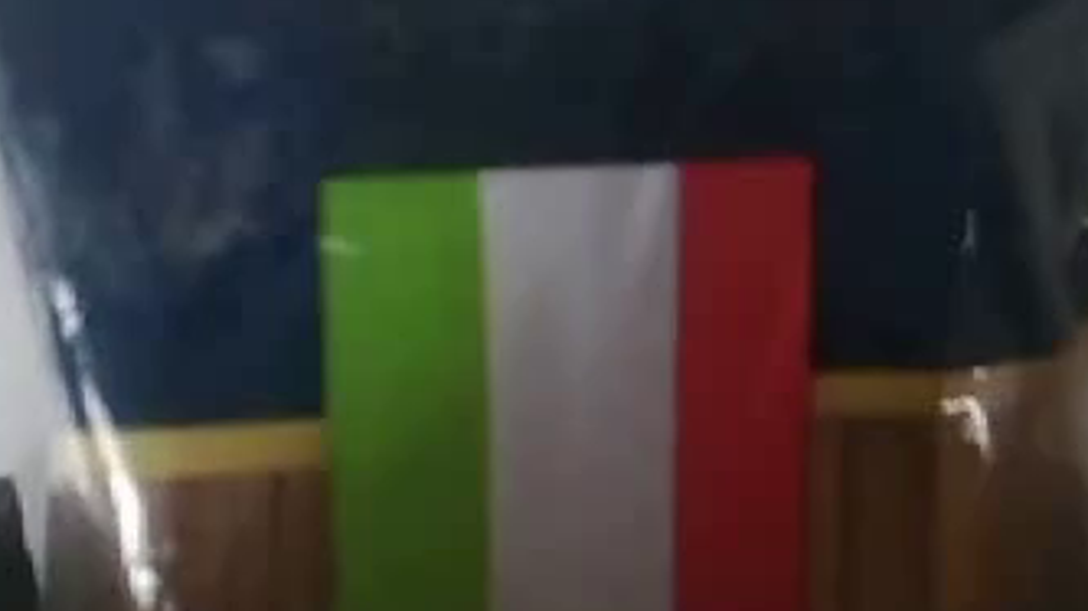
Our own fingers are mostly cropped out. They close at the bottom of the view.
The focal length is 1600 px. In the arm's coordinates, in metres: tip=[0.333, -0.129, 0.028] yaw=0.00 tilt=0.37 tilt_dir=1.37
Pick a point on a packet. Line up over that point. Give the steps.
Packet: at (583, 436)
Where the gripper would land: (603, 587)
Gap right in the image ≈ -0.004 m
Gap up in the image ≈ 0.015 m
Image right, in the arm's axes = (cos(yaw), sin(yaw)) = (cos(0.00), sin(0.00)) = (1.000, 0.000)
Image up, in the arm's axes = (-sin(yaw), cos(yaw)) = (0.000, 1.000)
Move = gap right * image right + gap up * image up = -0.004 * (1.000, 0.000) + 0.015 * (0.000, 1.000) = (-0.004, 0.015) m
Goal = tip + move = (0.333, -0.129) + (-0.004, 0.015) = (0.329, -0.114) m
Distance to move = sqrt((-0.004)^2 + 0.015^2) = 0.016 m
Lined up already (within 0.02 m)? 0.016 < 0.02, so yes
